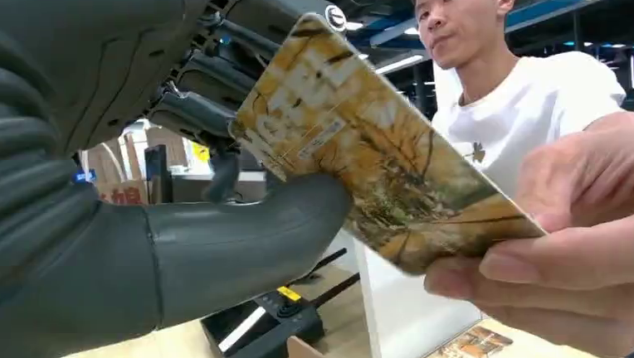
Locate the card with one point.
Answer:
(370,153)

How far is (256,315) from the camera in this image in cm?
48.5

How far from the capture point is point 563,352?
370mm

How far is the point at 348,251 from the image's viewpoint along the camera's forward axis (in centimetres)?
66.3

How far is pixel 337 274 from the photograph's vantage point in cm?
67.1
